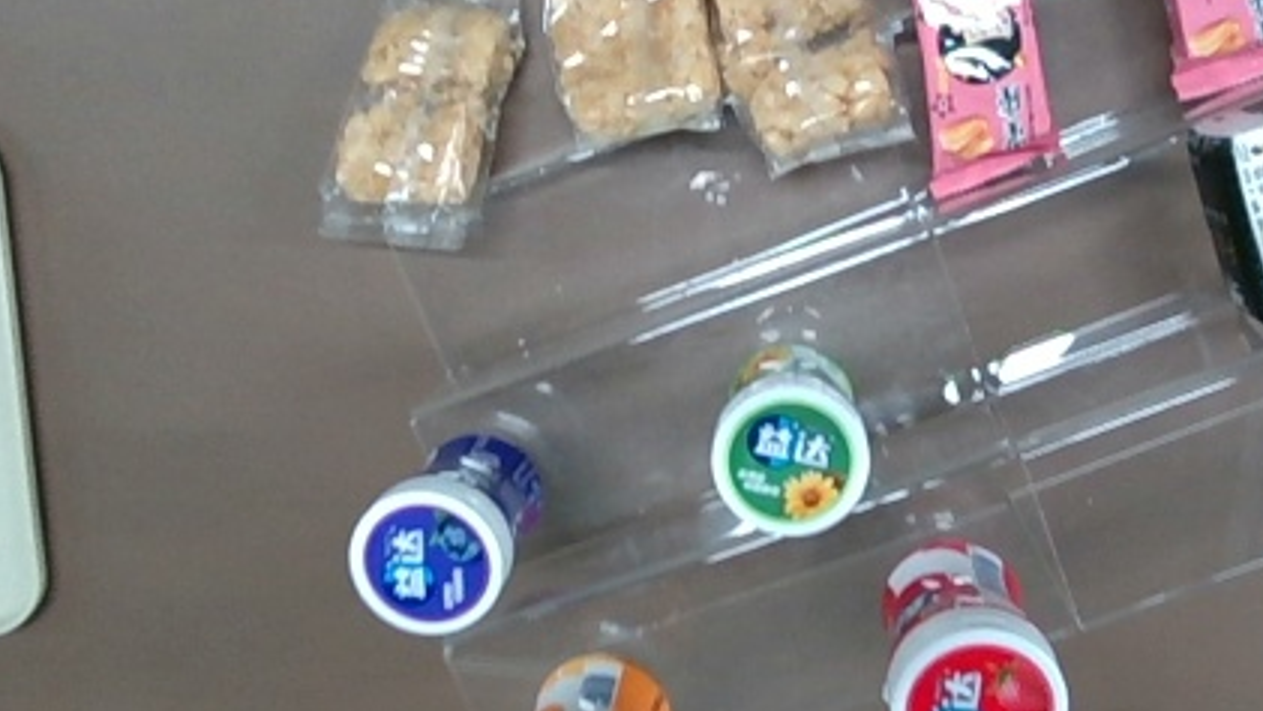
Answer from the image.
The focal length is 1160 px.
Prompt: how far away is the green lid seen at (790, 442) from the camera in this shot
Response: Around 40.1 centimeters

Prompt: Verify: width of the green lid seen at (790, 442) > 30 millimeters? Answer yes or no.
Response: Yes

